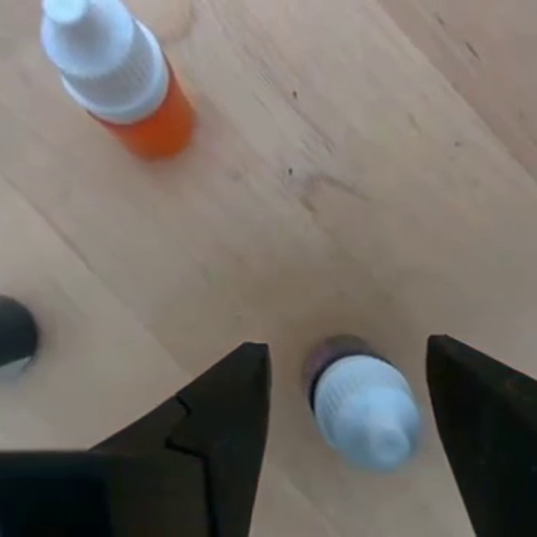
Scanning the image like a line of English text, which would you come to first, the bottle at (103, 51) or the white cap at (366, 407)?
The bottle.

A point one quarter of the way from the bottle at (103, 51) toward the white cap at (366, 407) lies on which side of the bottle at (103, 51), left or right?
Right.

